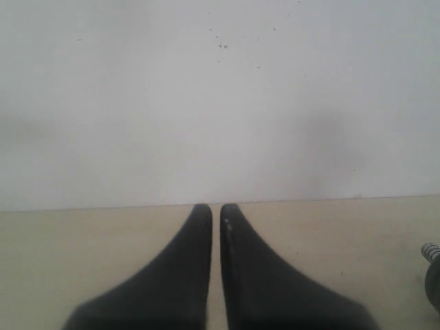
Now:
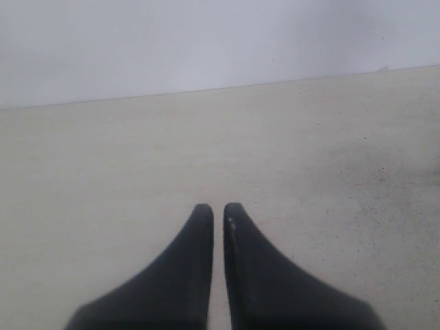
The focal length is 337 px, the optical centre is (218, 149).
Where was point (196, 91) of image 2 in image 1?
[182, 207]
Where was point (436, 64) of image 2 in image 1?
[403, 195]
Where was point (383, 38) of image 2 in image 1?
[354, 171]
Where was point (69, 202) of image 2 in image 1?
out of view
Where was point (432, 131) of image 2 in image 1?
[403, 269]
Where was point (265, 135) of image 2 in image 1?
hidden
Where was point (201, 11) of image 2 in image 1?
[192, 139]
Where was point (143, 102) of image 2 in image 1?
[130, 216]
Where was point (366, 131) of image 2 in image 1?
[343, 265]
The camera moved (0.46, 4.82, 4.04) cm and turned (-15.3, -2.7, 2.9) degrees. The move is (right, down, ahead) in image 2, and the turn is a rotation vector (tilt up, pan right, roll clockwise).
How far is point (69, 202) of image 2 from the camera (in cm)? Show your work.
Match in image 1: out of view, so can't triangulate
Depth ~ 42.1 cm
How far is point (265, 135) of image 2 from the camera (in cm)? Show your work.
Match in image 1: hidden, so can't triangulate
Depth ~ 50.4 cm
